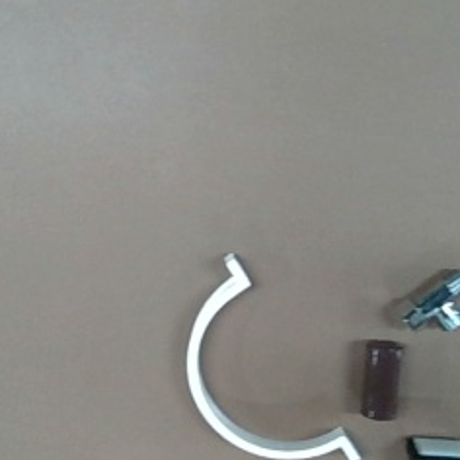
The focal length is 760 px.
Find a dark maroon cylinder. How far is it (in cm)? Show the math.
Location: (383, 355)
Edges: (377, 420), (386, 342)
Span in pixels = √((386 - 377)² + (420 - 342)²) = 79 px
True span ≈ 6.4 cm
Distance from the camera = focal length · true span / span in pixels = 760 · 6.4 / 79 = 61.6 cm
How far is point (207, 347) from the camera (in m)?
0.639
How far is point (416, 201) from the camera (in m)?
0.604
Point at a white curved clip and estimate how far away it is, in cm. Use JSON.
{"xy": [336, 441], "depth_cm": 62.1}
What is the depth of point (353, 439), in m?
0.643
